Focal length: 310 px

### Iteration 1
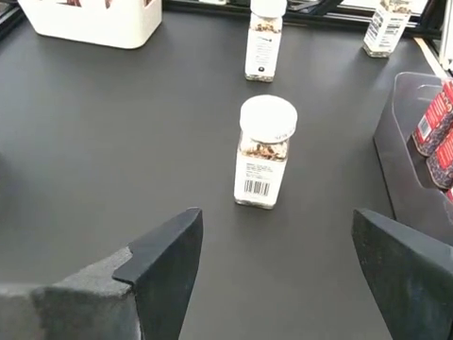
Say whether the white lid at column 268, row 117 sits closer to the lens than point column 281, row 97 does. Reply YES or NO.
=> YES
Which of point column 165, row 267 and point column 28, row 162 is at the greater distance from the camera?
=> point column 28, row 162
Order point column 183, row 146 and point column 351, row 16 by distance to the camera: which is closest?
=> point column 183, row 146
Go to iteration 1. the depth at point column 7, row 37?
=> approx. 49.2cm

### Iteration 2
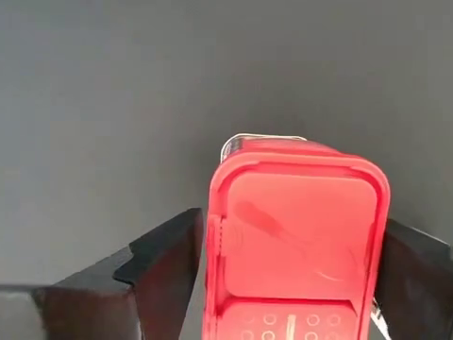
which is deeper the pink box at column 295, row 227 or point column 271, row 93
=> point column 271, row 93
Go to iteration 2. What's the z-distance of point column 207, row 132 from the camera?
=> approx. 15.2cm
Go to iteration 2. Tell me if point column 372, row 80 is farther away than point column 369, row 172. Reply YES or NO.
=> YES

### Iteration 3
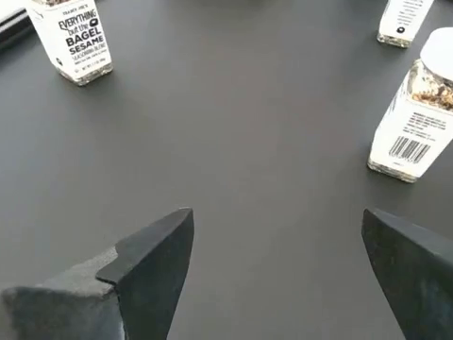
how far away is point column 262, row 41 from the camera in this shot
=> approx. 36.4cm
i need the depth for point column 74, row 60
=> approx. 28.2cm
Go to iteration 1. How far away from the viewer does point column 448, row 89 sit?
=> approx. 31.3cm
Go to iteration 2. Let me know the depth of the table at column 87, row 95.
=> approx. 15.0cm
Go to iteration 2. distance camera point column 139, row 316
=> approx. 6.2cm
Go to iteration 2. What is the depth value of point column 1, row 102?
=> approx. 15.2cm
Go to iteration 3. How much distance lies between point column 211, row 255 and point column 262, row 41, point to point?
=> approx. 27.1cm
